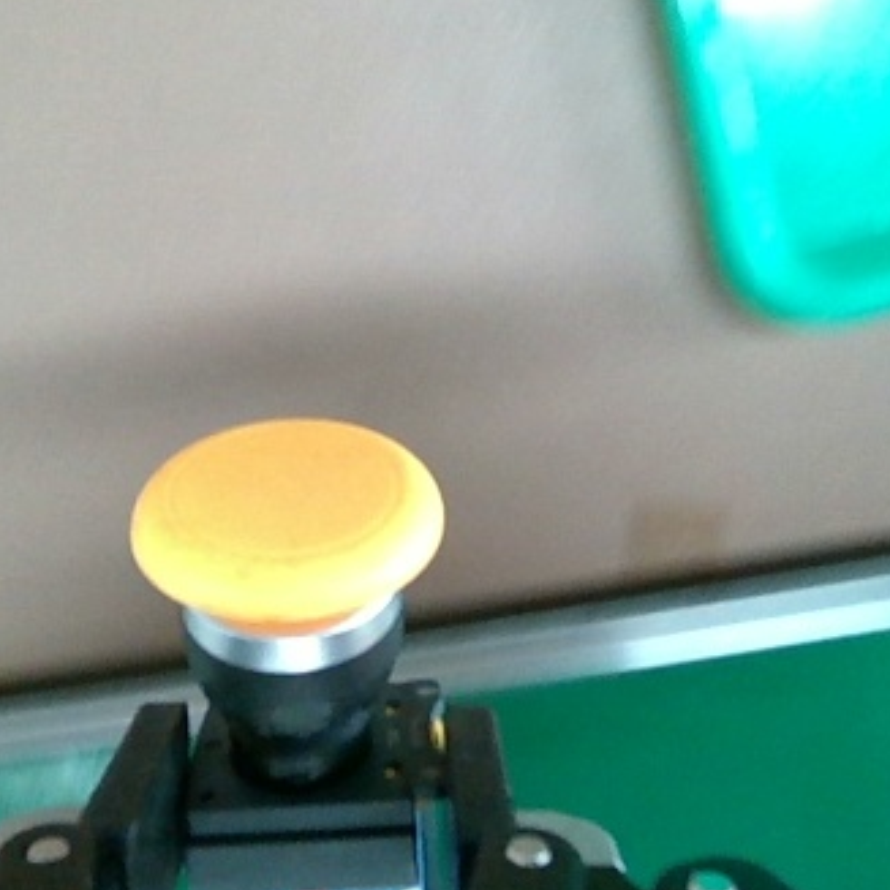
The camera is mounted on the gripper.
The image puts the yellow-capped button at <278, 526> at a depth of 129 millimeters.
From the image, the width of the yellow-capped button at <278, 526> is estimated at 39 millimeters.
